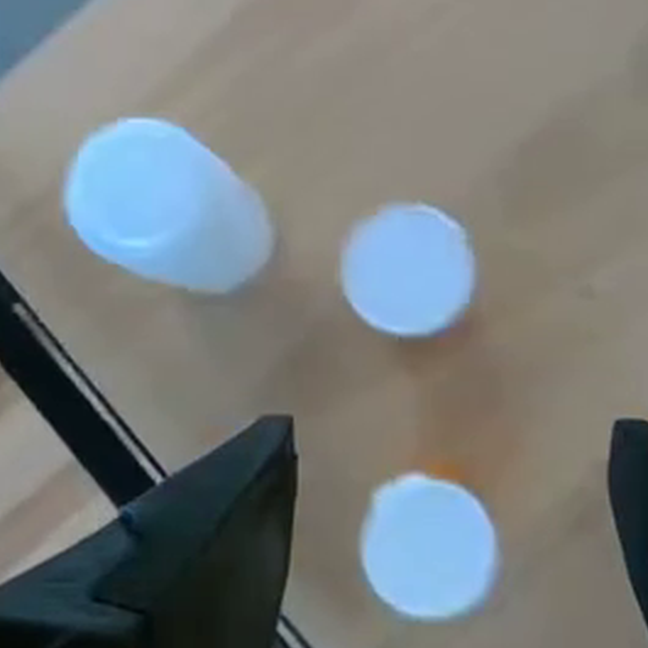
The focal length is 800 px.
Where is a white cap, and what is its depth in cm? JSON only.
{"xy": [426, 544], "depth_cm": 15.3}
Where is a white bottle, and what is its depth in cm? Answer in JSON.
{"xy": [165, 213], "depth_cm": 16.3}
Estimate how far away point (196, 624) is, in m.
0.07
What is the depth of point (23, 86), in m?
0.23
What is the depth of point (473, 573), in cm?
15.2
